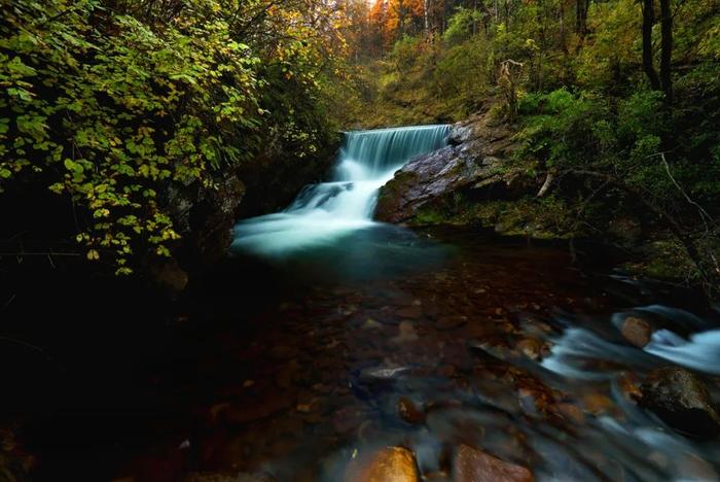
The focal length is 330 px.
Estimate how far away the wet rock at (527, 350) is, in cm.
359.6
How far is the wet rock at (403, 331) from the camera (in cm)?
402.7
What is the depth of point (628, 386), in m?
2.989
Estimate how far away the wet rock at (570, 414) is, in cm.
277.0
